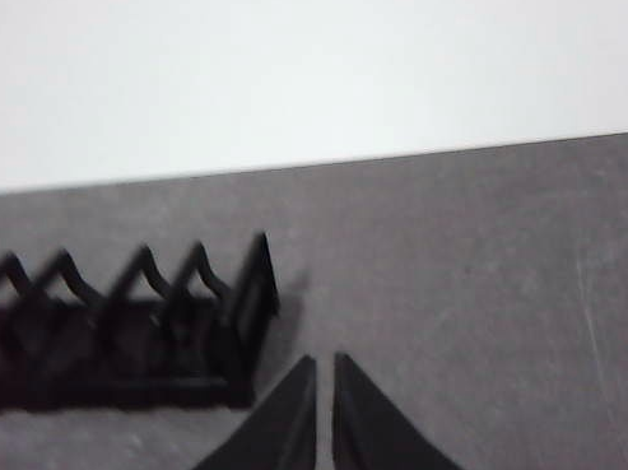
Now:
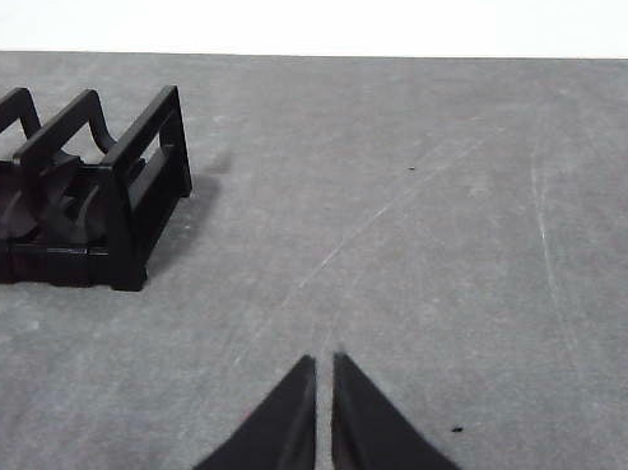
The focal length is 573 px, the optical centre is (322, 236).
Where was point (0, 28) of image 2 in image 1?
[100, 165]
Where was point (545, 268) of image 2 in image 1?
[595, 363]
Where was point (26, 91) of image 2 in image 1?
[146, 249]
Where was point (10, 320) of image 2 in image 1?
[155, 444]
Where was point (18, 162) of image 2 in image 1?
[156, 320]
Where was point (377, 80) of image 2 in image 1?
[427, 179]
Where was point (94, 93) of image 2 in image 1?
[200, 245]
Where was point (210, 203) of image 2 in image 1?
[297, 320]
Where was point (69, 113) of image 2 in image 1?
[185, 269]
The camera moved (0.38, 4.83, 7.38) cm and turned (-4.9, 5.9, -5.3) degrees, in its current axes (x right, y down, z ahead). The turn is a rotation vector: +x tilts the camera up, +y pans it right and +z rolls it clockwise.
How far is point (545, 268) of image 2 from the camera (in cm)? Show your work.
Same point in image 1: (595, 363)
Lens distortion: small
Without the rotation = (595, 363) rotated by (4.9, -5.9, 5.3) degrees = (512, 329)
Parallax in y = 329 - 268 = 61 px
Pixels from centre = 329 - 236 = 93 px
Depth = (focal length * move down - pixels from centre * move ahead) / parallax = (573 * 4.83 - 93 * 7.38) / 61 = (2767.59 - 686.34) / 61 = 2081.25 / 61 = 34.1 cm
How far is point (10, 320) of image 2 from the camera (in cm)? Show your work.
Same point in image 1: (155, 444)
Lens distortion: small
Without the rotation = (155, 444) rotated by (4.9, -5.9, 5.3) degrees = (77, 378)
Parallax in x = 77 - 10 = 67 px
Pixels from centre = 77 - 322 = -245 px
Depth = (focal length * move right - pixels from centre * move ahead) / parallax = (573 * 0.38 - (-245) * 7.38) / 67 = (217.74 - (-1808.1)) / 67 = 2025.84 / 67 = 30.2 cm
